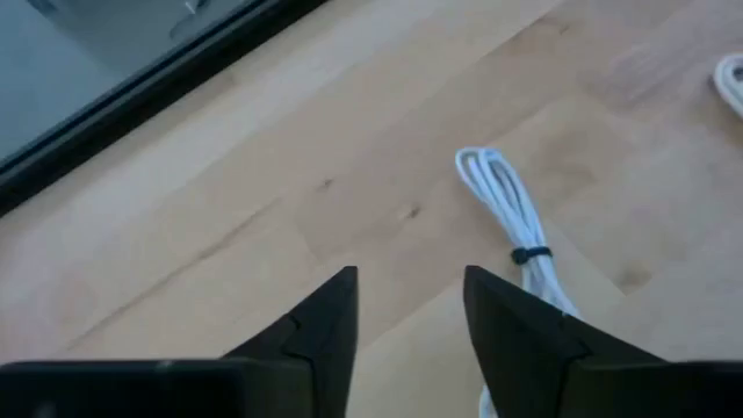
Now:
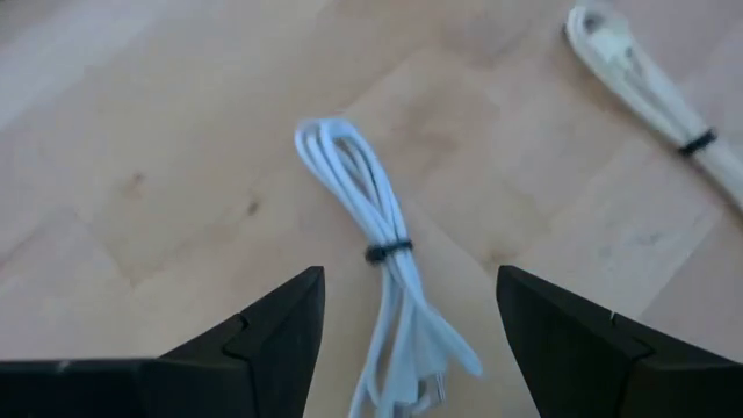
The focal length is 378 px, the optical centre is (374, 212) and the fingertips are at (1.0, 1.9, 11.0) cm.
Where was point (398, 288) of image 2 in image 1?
[538, 285]
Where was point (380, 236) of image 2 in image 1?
[524, 241]
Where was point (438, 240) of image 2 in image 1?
[572, 256]
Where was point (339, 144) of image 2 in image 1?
[491, 166]
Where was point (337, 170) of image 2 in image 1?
[491, 185]
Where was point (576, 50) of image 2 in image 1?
[724, 97]
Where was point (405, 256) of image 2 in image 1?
[546, 260]
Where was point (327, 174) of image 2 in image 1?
[483, 188]
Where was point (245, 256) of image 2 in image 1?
[405, 250]
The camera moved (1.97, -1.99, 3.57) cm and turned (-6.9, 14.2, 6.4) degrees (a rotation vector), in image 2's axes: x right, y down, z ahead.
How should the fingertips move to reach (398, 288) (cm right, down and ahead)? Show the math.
Same point in image 1: (538, 285)
Lens distortion: small
Without the rotation = (538, 285) rotated by (6.9, -14.2, -6.4) degrees = (438, 223)
Shift in y = 223 − 288 = -65 px
Pixels from centre = 223 − 212 = 11 px
Depth = (focal length × move down − pixels from centre × move ahead) / shift = (378 × (-1.99) − 11 × 3.57) / (-65) = (-752.22 − 39.27) / (-65) = -791.49 / (-65) = 12.2 cm
Right of the camera = (x − centre x) × depth / focal length = (398 − 374) × 12.2 / 378 = 0.8 cm
Down from the camera = (y − centre y) × depth / focal length = (288 − 212) × 12.2 / 378 = 2.5 cm
From the fingertips = (right, down, depth) − fingertips = (0.8, 2.5, 12.2) − (1.0, 1.9, 11.0) = (-0.2, 0.6, 1.2) cm
Between the fingers? maybe
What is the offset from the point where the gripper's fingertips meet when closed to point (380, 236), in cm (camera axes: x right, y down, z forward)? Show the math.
Same point in image 1: (524, 241)
Lens distortion: small
Without the rotation = (524, 241) rotated by (6.9, -14.2, -6.4) degrees = (423, 184)
Shift in y = 184 − 236 = -52 px
Pixels from centre = 184 − 212 = -28 px
Depth = (focal length × move down − pixels from centre × move ahead) / shift = (378 × (-1.99) − (-28) × 3.57) / (-52) = (-752.22 − (-99.96)) / (-52) = -652.26 / (-52) = 12.5 cm
Right of the camera = (x − centre x) × depth / focal length = (380 − 374) × 12.5 / 378 = 0.2 cm
Down from the camera = (y − centre y) × depth / focal length = (236 − 212) × 12.5 / 378 = 0.8 cm
From the fingertips = (right, down, depth) − fingertips = (0.2, 0.8, 12.5) − (1.0, 1.9, 11.0) = (-0.8, -1.1, 1.5) cm
Between the fingers? no
